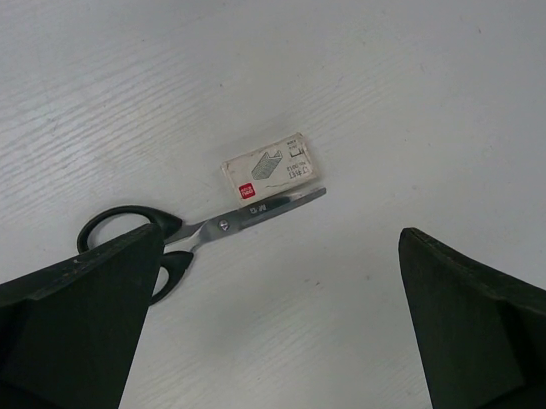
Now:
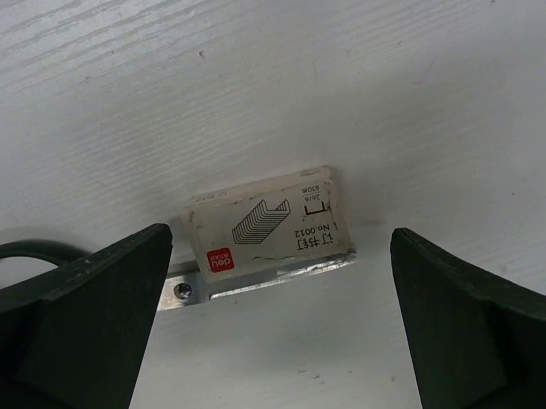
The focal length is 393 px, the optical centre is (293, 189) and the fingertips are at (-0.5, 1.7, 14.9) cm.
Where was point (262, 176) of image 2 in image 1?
[262, 144]
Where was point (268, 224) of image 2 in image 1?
[271, 165]
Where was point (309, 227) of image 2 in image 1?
[294, 164]
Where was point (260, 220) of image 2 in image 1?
[266, 163]
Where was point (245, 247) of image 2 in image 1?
[260, 181]
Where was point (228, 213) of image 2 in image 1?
[248, 162]
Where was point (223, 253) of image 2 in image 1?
[248, 186]
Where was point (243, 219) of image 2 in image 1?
[257, 164]
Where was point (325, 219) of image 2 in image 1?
[302, 158]
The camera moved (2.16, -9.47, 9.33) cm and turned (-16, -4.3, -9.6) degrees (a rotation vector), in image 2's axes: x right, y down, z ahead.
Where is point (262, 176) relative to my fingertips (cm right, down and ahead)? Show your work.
In image 1: (262, 144)
Lens distortion: small
Corrected for the turn = (262, 144) rotated by (16, 4.3, 9.6) degrees = (309, 24)
Shift in y = 24 - 176 = -152 px
Pixels from centre = 24 - 189 = -165 px
Depth = (focal length × move down - pixels from centre × move ahead) / shift = (393 × (-9.47) - (-165) × 9.33) / (-152) = (-3721.71 - (-1539.45)) / (-152) = -2182.26 / (-152) = 14.4 cm
Right of the camera = (x - centre x) × depth / focal length = (262 - 293) × 14.4 / 393 = -1.1 cm
Down from the camera = (y - centre y) × depth / focal length = (176 - 189) × 14.4 / 393 = -0.5 cm
Offset = (right, down, depth) - fingertips = (-1.1, -0.5, 14.4) - (-0.5, 1.7, 14.9) = (-0.6, -2.2, -0.5) cm
Between the fingers? no
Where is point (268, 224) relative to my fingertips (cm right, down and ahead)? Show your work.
In image 1: (271, 165)
Lens distortion: small
Corrected for the turn = (271, 165) rotated by (16, 4.3, 9.6) degrees = (314, 49)
Shift in y = 49 - 224 = -175 px
Pixels from centre = 49 - 189 = -140 px
Depth = (focal length × move down - pixels from centre × move ahead) / shift = (393 × (-9.47) - (-140) × 9.33) / (-175) = (-3721.71 - (-1306.2)) / (-175) = -2415.51 / (-175) = 13.8 cm
Right of the camera = (x - centre x) × depth / focal length = (268 - 293) × 13.8 / 393 = -0.9 cm
Down from the camera = (y - centre y) × depth / focal length = (224 - 189) × 13.8 / 393 = 1.2 cm
Offset = (right, down, depth) - fingertips = (-0.9, 1.2, 13.8) - (-0.5, 1.7, 14.9) = (-0.4, -0.5, -1.1) cm
Between the fingers? maybe
